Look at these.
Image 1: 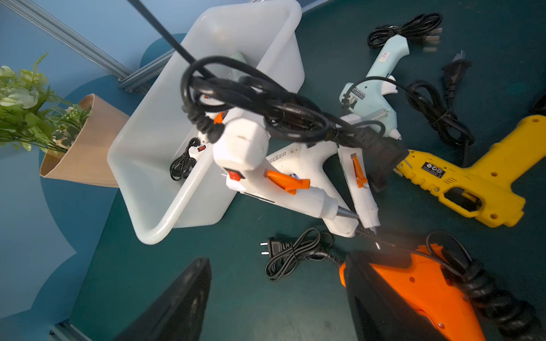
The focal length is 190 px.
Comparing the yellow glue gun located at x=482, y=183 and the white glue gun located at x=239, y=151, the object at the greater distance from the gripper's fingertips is the yellow glue gun.
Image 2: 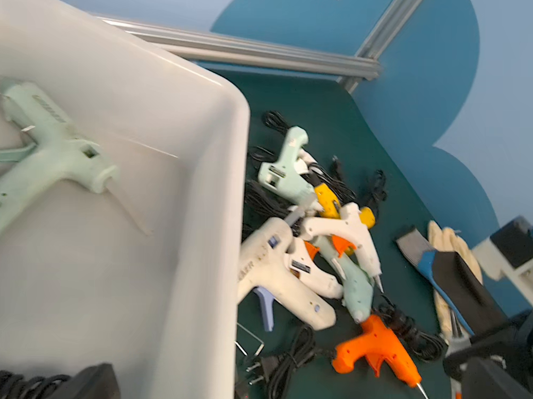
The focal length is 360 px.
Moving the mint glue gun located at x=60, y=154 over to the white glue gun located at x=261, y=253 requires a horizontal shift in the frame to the right.
